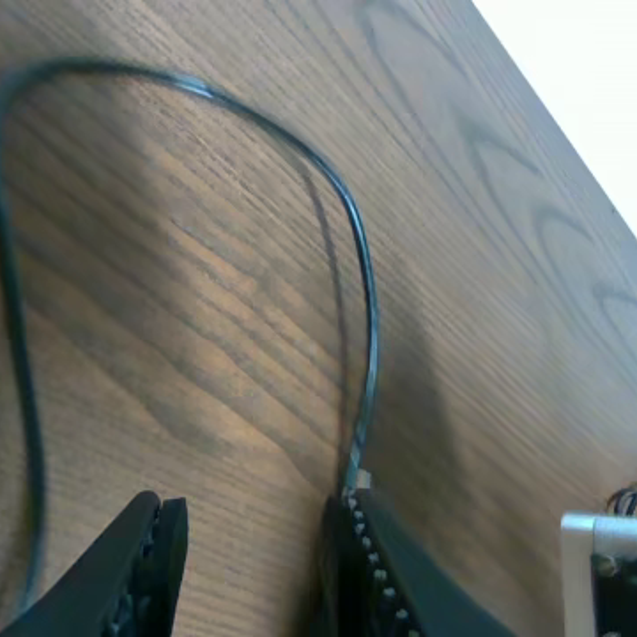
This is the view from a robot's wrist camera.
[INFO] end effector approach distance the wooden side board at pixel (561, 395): 26.2 cm
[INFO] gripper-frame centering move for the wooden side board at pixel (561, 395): Right by 21.0 cm; down by 14.9 cm
